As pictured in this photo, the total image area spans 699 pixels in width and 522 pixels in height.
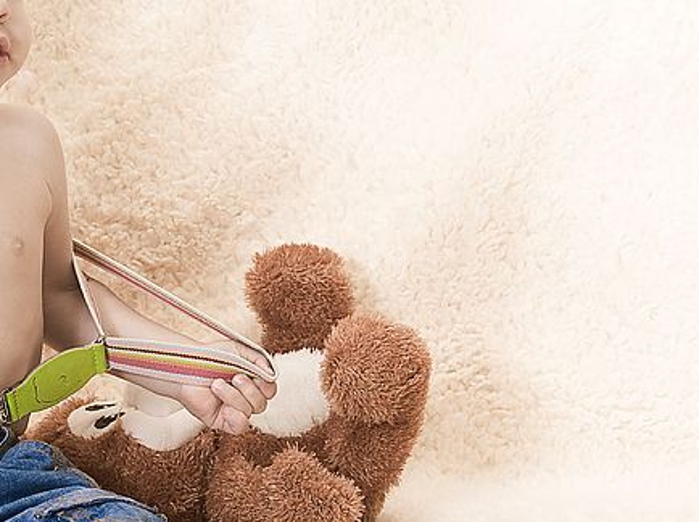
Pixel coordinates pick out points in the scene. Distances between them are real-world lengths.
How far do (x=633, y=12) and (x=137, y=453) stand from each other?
0.66 meters

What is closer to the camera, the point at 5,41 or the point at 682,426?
the point at 5,41

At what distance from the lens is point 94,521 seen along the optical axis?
114cm

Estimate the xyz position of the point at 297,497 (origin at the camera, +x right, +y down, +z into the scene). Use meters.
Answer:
(-0.04, 0.19, 1.26)

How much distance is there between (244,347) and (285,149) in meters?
0.31

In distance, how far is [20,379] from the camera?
129 cm

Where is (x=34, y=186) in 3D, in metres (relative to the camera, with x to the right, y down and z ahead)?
(-0.26, -0.06, 1.31)

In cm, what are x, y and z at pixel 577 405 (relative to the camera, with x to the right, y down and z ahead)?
(21, 14, 153)

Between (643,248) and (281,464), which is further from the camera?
(643,248)

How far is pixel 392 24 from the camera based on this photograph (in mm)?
1587

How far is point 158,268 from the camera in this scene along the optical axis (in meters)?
1.57

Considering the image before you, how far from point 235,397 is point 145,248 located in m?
0.35

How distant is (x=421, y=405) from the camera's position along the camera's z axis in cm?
132

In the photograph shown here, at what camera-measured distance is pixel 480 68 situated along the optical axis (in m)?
1.58

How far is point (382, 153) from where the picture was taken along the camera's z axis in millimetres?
1568

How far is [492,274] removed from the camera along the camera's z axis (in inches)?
61.3

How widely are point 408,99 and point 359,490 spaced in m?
0.44

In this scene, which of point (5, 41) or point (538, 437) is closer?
point (5, 41)

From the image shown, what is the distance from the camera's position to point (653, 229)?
1.56m

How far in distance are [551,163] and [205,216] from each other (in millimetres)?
340

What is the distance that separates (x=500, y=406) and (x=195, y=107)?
1.36ft
